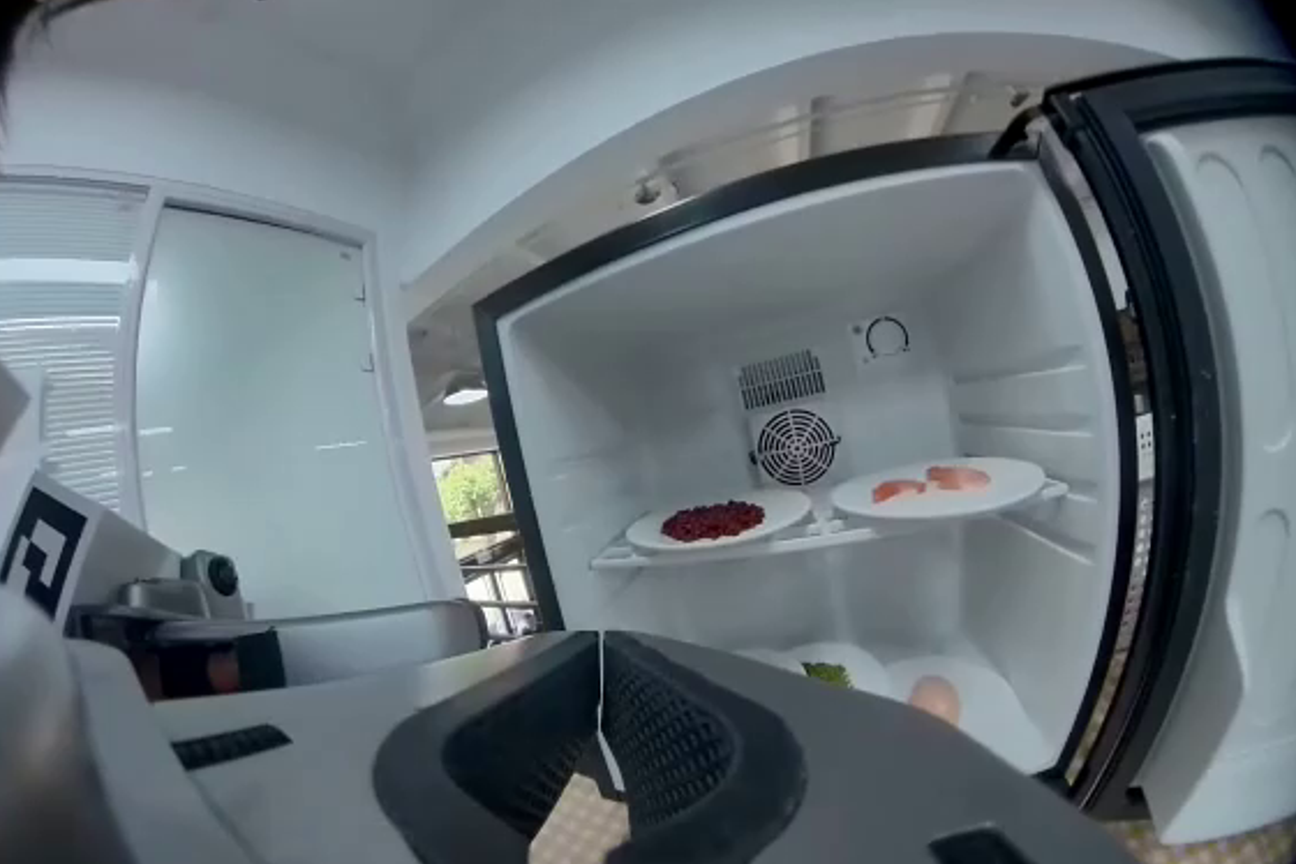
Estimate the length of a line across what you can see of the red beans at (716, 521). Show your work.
Real size ≈ 8.2 cm
Edge pixels: (661, 529), (762, 515)
Size in the image = √((762 − 661)² + (529 − 515)²) = 102 px
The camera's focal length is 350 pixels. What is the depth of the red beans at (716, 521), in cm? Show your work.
Depth = focal length × real size ÷ size in the image = 350 × 8.2 ÷ 102 = 28.1 cm
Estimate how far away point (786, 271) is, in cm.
21.8
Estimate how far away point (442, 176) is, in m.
1.353
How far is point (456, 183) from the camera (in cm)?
129.8
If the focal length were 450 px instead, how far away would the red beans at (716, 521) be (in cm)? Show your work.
Depth = focal length × real size ÷ size in the image = 450 × 8.2 ÷ 102 = 36.2 cm
